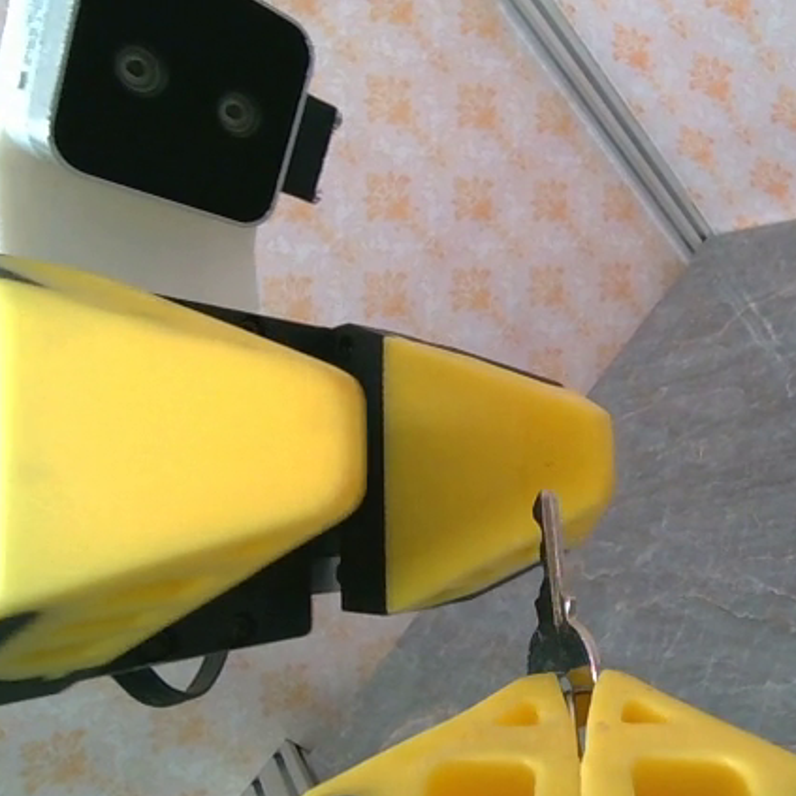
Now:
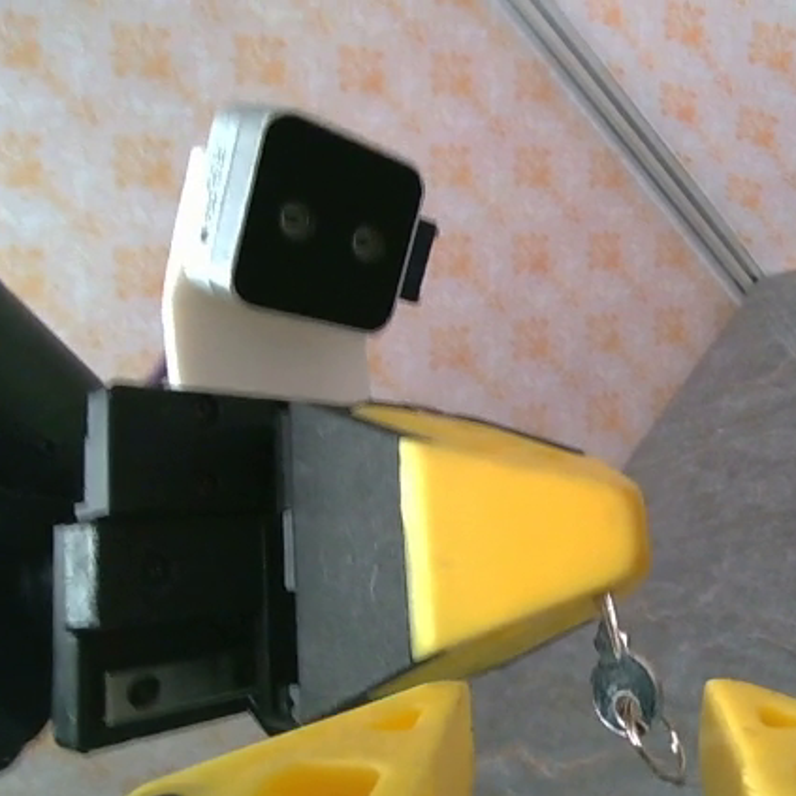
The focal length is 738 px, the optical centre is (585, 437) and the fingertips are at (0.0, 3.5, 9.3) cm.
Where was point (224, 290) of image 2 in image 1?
[46, 150]
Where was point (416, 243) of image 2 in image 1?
[305, 122]
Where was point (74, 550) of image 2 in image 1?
out of view
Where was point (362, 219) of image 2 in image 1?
[232, 82]
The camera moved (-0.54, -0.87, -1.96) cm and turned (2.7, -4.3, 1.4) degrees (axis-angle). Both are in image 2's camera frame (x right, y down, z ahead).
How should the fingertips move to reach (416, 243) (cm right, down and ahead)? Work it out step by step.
Same point in image 1: (305, 122)
Lens distortion: small
With the camera's turn undone = (305, 122) rotated by (-2.7, 4.3, -1.4) degrees = (364, 176)
Parallax in y = 176 - 243 = -67 px
Pixels from centre = 176 - 437 = -261 px
Depth = (focal length · move down - pixels from centre · move ahead) / parallax = (738 · (-0.87) - (-261) · (-1.96)) / (-67) = (-642.06 - 511.56) / (-67) = -1153.62 / (-67) = 17.2 cm
Right of the camera = (x - centre x) · depth / focal length = (416 - 585) · 17.2 / 738 = -3.9 cm
Down from the camera = (y - centre y) · depth / focal length = (243 - 437) · 17.2 / 738 = -4.5 cm
From the fingertips = (right, down, depth) - fingertips = (-3.9, -4.5, 17.2) - (0.0, 3.5, 9.3) = (-3.9, -8.0, 7.9) cm
Between the fingers? no
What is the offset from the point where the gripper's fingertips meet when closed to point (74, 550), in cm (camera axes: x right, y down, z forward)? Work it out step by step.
Same point in image 1: out of view, so can't triangulate
Estimated depth ≈ 13.2 cm
Right of the camera ≈ -9.3 cm
Down from the camera ≈ 2.0 cm
From the fingertips = (right, down, depth) - fingertips = (-9.3, 2.0, 13.2) - (0.0, 3.5, 9.3) = (-9.3, -1.5, 3.9) cm
Between the fingers? no
